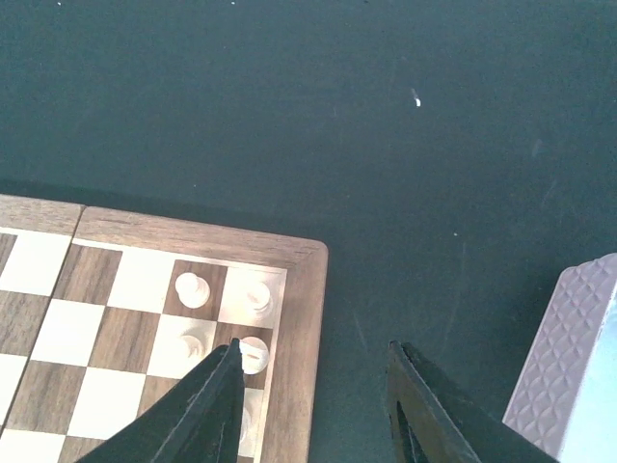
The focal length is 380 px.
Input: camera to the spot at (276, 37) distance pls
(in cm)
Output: The camera is 30.8 centimetres from the spot at (276, 37).
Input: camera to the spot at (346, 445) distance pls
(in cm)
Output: The camera is 20.6 centimetres from the spot at (346, 445).
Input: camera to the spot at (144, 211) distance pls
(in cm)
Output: The camera is 24.4 centimetres from the spot at (144, 211).
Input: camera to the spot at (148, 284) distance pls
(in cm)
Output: The camera is 20.3 centimetres from the spot at (148, 284).
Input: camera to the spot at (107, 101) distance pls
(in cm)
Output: The camera is 27.1 centimetres from the spot at (107, 101).
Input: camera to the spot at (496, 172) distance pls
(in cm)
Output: The camera is 27.9 centimetres from the spot at (496, 172).
